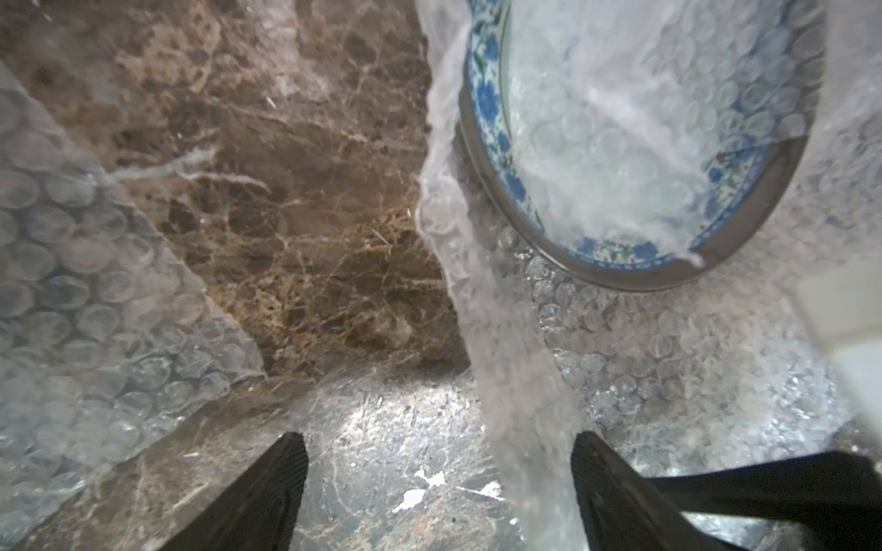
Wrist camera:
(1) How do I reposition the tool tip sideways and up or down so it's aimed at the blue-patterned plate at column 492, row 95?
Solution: Roughly 1.9 cm to the right and 9.2 cm up.
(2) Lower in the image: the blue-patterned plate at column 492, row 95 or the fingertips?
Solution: The fingertips are lower in the image.
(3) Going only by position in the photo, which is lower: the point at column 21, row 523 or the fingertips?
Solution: The point at column 21, row 523 is lower in the photo.
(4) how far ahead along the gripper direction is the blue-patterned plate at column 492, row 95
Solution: 6.1 cm from the fingertips.
